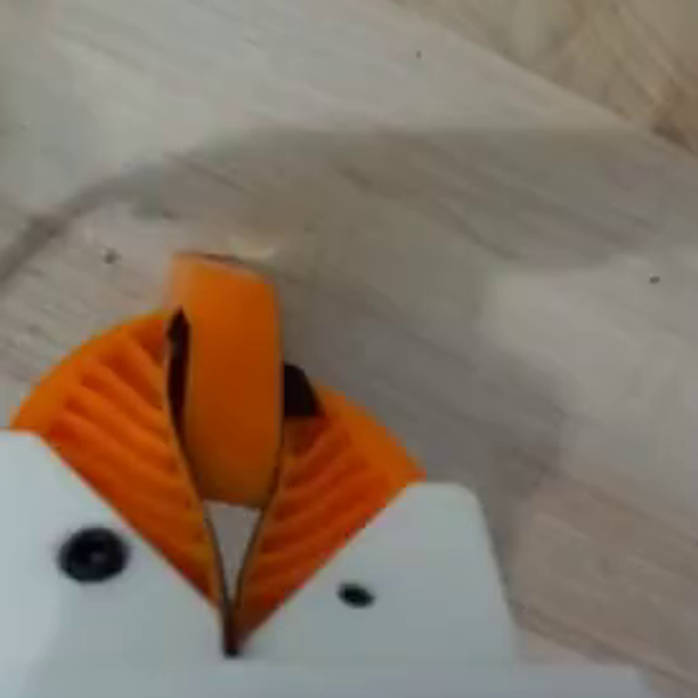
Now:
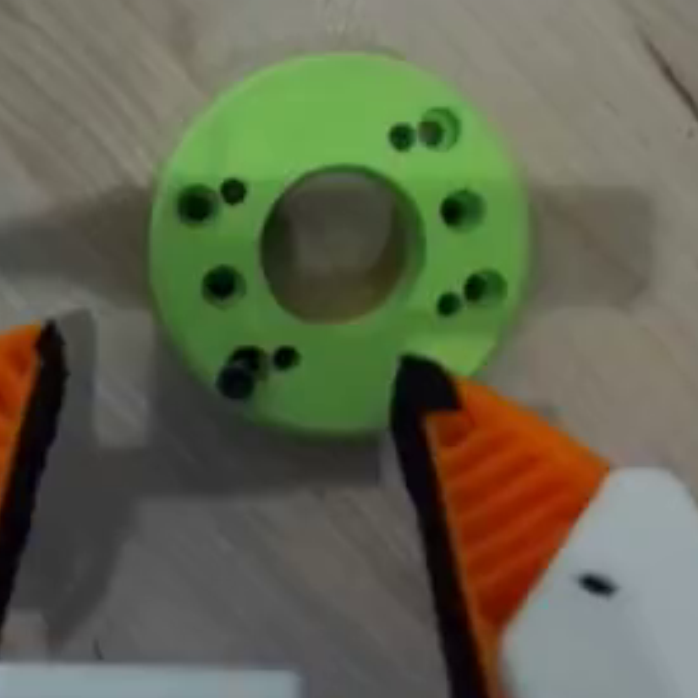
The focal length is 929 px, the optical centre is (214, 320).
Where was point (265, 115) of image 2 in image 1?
out of view
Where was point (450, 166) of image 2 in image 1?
out of view
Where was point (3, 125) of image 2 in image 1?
out of view
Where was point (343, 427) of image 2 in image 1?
out of view
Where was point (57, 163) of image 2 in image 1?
out of view
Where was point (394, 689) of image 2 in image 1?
hidden
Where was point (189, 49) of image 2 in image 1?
out of view
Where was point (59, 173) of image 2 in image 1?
out of view
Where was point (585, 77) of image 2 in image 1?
out of view
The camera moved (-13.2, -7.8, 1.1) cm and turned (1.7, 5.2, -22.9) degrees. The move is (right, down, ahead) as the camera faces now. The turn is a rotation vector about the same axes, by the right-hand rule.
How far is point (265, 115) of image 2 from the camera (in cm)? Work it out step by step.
In image 1: out of view, so can't triangulate
Estimated depth ≈ 20.7 cm
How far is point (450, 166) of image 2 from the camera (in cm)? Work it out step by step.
In image 1: out of view, so can't triangulate
Estimated depth ≈ 21.0 cm
